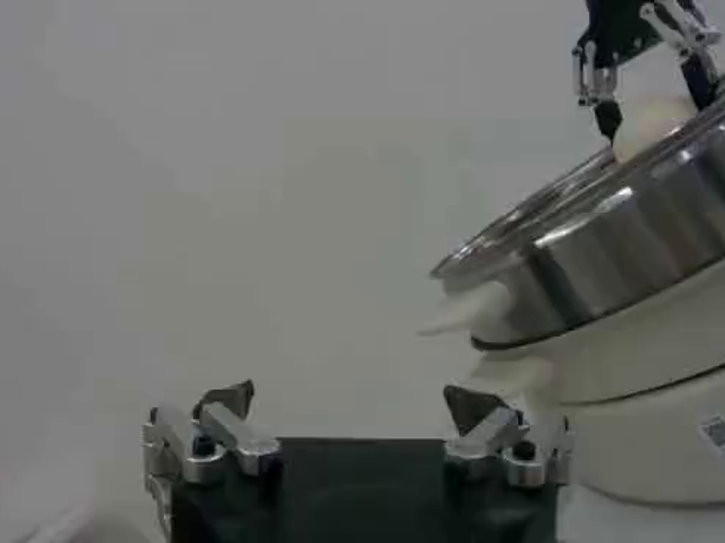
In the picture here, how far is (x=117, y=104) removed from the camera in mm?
589

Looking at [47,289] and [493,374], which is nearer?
[493,374]

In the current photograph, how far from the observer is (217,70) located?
62.1 centimetres

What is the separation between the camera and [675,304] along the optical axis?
0.963 feet

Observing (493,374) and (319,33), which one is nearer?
(493,374)

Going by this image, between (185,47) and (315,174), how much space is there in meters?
0.232

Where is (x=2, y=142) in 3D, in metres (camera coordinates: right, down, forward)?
(-0.439, -0.157, 0.557)

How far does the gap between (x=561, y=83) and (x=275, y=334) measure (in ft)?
1.843

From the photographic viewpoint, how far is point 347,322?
652 millimetres

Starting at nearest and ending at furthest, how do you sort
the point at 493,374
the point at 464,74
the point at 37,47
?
the point at 493,374, the point at 37,47, the point at 464,74

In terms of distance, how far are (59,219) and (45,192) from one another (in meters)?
0.037

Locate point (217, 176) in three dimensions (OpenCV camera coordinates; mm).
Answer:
(-188, -123, 619)

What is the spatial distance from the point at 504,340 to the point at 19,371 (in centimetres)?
56.0

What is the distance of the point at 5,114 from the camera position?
558mm

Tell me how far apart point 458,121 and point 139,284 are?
1.605ft

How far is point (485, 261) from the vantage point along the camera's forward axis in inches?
13.37

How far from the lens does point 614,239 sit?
29.4cm

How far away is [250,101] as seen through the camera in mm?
632

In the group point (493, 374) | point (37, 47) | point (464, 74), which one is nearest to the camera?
point (493, 374)

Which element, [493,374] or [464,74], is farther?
[464,74]

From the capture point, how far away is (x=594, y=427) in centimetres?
34.8

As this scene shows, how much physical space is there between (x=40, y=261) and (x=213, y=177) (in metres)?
0.235

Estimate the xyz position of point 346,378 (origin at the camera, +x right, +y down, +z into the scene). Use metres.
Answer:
(-0.023, 0.143, 0.649)
